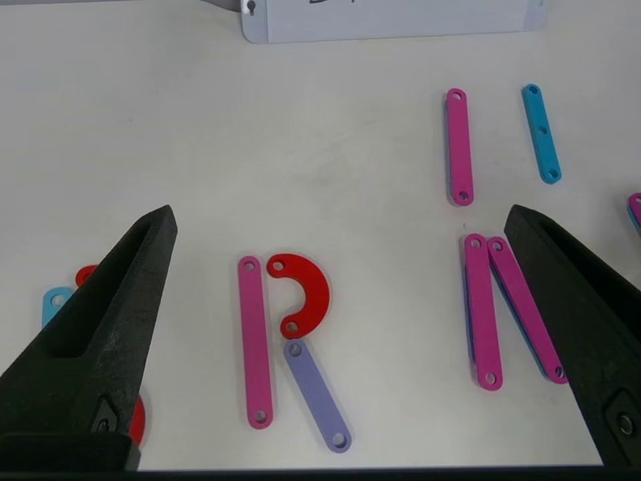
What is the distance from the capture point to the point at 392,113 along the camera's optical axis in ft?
1.428

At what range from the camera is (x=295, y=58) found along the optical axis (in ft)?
1.461

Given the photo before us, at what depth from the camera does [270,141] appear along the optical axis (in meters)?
0.401

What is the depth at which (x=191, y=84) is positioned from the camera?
0.413 m

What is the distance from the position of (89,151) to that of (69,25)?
155 millimetres

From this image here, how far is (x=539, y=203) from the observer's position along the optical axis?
419 millimetres

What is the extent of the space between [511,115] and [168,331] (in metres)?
0.400

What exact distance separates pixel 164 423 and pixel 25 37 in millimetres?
386

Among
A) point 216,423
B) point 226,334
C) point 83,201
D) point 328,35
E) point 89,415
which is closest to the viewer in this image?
point 89,415

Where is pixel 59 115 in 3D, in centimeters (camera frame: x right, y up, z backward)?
(-23.6, 11.3, -38.0)

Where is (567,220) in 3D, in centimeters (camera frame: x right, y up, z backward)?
(23.8, 2.0, -41.7)

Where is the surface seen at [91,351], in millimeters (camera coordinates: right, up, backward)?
(-40, -19, -75)

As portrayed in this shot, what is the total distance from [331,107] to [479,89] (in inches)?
6.63

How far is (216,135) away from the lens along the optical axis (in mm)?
395

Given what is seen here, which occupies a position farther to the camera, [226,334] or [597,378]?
[226,334]

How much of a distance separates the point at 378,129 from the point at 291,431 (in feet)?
0.930

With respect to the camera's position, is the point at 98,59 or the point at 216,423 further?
the point at 98,59

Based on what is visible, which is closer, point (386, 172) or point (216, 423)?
point (216, 423)

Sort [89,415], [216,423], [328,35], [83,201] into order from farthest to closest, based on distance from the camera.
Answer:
[328,35] → [83,201] → [216,423] → [89,415]

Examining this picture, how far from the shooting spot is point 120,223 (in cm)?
34.9

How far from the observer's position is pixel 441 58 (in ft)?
1.559

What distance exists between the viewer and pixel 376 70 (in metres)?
0.455

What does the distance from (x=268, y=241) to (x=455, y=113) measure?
0.766ft
